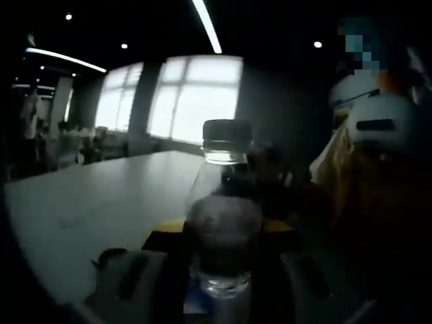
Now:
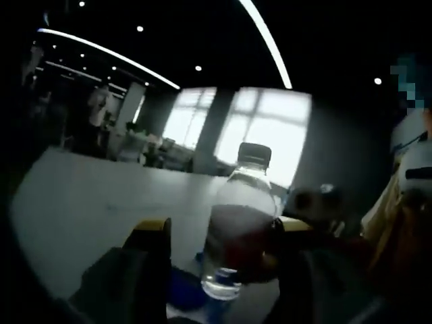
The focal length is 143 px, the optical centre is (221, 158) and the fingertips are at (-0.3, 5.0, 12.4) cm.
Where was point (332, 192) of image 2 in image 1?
[274, 149]
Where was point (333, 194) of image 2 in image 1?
[275, 151]
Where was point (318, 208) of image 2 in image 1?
[263, 167]
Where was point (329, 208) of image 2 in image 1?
[272, 164]
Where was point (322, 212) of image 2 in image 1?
[267, 170]
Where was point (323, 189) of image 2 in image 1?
[264, 149]
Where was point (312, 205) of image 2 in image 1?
[257, 166]
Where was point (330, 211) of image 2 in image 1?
[274, 166]
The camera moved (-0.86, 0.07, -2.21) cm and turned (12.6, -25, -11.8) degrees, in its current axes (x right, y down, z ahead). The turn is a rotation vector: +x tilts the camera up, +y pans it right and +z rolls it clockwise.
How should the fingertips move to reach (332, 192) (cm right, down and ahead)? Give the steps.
In image 1: (274, 149)
Lens distortion: too large to triangulate
Estimated depth ≈ 15.4 cm
Right of the camera ≈ 15.7 cm
Down from the camera ≈ 4.9 cm
From the fingertips = (right, down, depth) - fingertips = (15.7, 4.9, 15.4) - (-0.3, 5.0, 12.4) = (16.0, -0.1, 3.0) cm
Between the fingers? no
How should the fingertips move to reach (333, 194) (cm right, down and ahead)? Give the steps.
In image 1: (275, 151)
Lens distortion: too large to triangulate
Estimated depth ≈ 15.3 cm
Right of the camera ≈ 15.8 cm
Down from the camera ≈ 5.2 cm
From the fingertips = (right, down, depth) - fingertips = (15.8, 5.2, 15.3) - (-0.3, 5.0, 12.4) = (16.1, 0.2, 2.9) cm
Between the fingers? no
